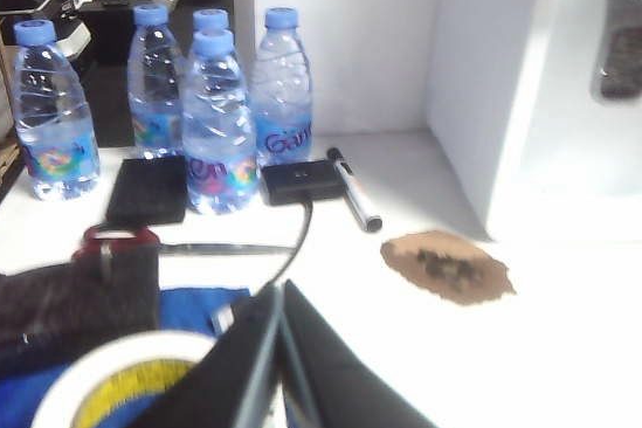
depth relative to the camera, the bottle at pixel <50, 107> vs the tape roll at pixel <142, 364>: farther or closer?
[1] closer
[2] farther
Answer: 2
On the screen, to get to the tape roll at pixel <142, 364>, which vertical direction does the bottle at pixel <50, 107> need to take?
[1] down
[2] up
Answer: 1
